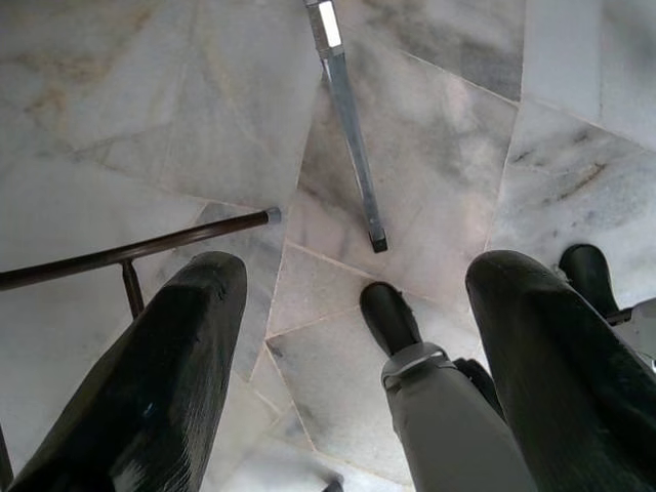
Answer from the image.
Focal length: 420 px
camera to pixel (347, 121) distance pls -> 16.3 in, roughly.
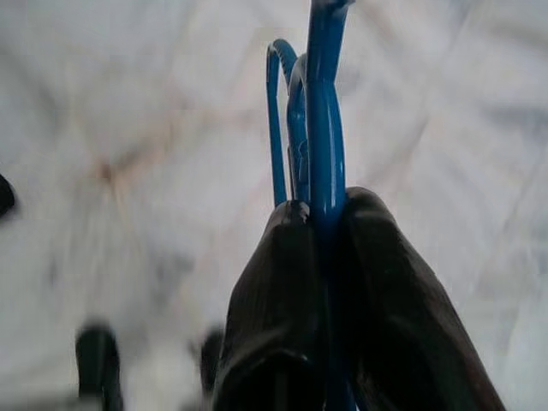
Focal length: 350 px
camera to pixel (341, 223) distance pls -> 3.0 in, roughly.
